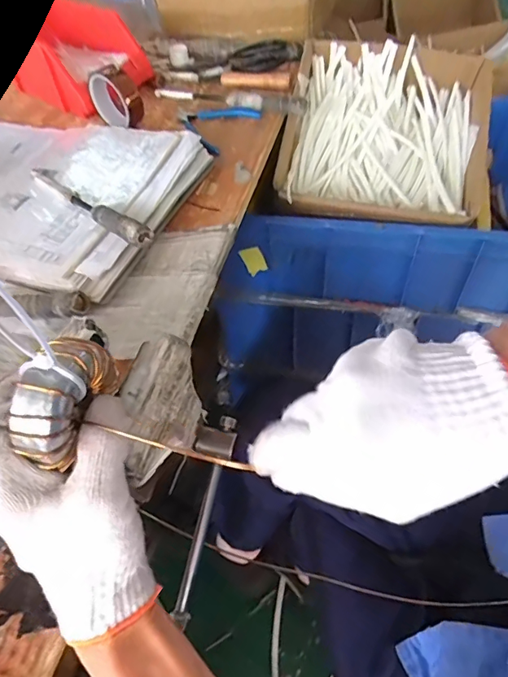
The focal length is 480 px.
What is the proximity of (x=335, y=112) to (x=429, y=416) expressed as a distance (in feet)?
2.435

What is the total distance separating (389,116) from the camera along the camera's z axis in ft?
2.810

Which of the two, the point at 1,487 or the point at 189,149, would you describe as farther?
the point at 189,149

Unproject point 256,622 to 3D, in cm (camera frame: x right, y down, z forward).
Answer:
(0.4, 59.5, 100.5)

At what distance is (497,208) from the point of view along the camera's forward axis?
1.001m

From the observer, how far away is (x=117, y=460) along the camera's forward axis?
28.0cm

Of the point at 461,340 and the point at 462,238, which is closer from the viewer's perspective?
the point at 461,340

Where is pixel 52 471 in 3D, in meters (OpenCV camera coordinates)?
(-0.117, 0.077, 0.277)

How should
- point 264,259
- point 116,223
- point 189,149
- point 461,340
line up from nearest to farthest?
point 461,340 < point 116,223 < point 189,149 < point 264,259

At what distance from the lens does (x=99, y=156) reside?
0.678 meters

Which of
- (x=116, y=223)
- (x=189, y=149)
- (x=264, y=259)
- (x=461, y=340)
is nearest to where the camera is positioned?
(x=461, y=340)

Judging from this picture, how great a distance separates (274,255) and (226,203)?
0.620ft

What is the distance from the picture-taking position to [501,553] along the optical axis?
457 mm

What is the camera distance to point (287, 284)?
860 mm

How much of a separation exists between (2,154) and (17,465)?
0.623 m

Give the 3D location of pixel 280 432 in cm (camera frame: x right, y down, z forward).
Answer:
(1.4, 5.0, 25.7)

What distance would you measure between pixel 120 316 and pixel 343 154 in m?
0.519

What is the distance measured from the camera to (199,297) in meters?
0.544

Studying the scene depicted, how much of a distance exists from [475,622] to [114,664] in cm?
30.9

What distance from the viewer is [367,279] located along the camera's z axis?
0.812 meters

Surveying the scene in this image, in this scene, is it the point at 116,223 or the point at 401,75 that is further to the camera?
the point at 401,75

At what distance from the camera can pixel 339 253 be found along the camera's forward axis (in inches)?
30.65
